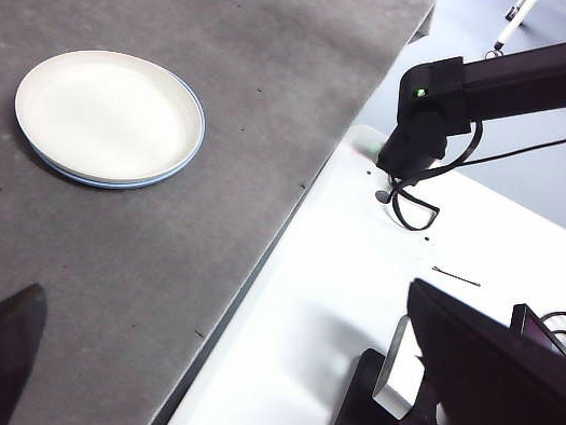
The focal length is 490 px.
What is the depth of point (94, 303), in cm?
44.7
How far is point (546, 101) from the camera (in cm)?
48.9
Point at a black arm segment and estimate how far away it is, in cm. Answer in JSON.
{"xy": [480, 96], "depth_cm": 50.5}
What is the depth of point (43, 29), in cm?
65.2
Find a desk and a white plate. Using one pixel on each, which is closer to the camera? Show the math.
Desk: pixel (201, 5), depth ≈ 75.6 cm
White plate: pixel (108, 112), depth ≈ 57.5 cm
Depths: 57.5 < 75.6
Closer to the camera: white plate
